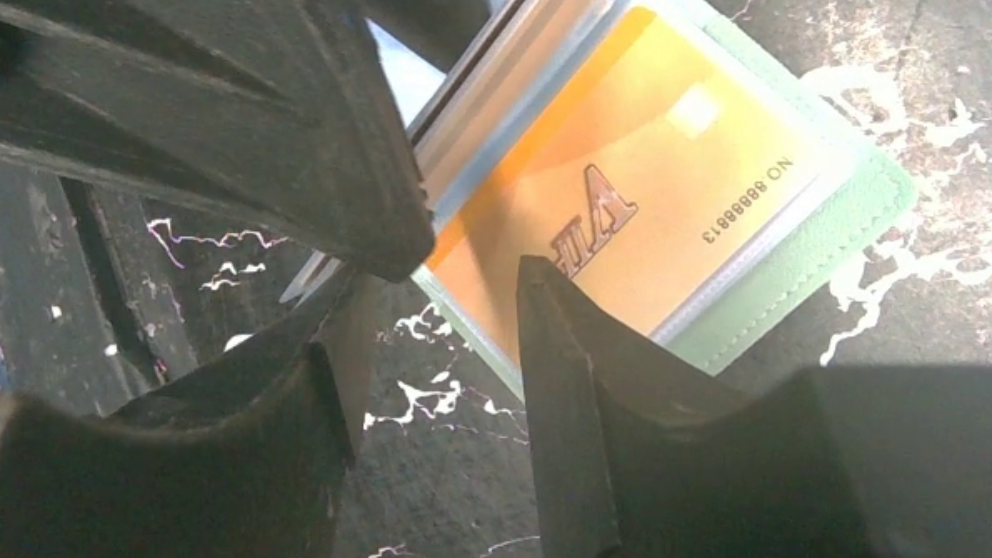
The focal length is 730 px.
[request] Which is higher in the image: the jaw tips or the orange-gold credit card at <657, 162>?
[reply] the orange-gold credit card at <657, 162>
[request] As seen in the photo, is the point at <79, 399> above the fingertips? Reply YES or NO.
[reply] NO
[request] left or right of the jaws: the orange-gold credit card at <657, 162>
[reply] right
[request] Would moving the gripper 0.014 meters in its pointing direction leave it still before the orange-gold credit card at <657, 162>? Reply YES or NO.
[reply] YES
